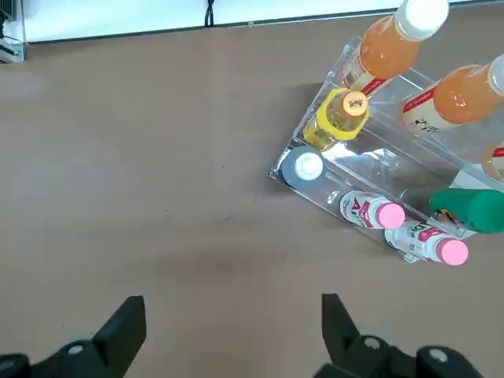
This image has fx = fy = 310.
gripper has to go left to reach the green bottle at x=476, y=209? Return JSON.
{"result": false}
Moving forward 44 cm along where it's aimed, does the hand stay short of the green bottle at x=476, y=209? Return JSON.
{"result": false}
